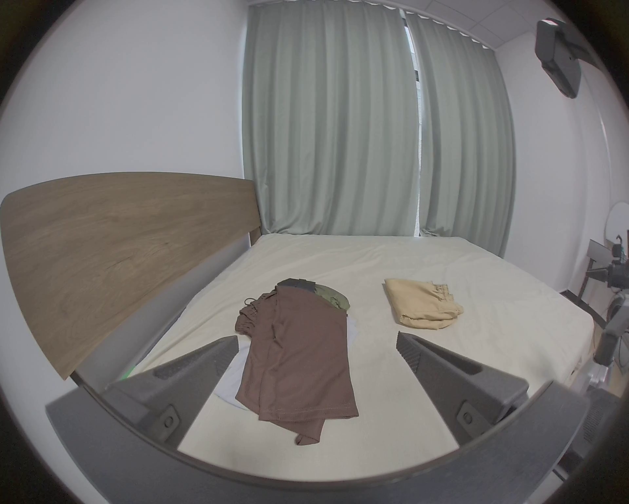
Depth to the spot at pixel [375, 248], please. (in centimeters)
110.8
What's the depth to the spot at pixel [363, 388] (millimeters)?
289
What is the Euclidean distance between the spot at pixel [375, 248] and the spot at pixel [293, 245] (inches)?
22.1
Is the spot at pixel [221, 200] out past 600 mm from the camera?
yes
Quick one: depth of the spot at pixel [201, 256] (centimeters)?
66.7
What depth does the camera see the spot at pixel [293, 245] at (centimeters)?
117.3
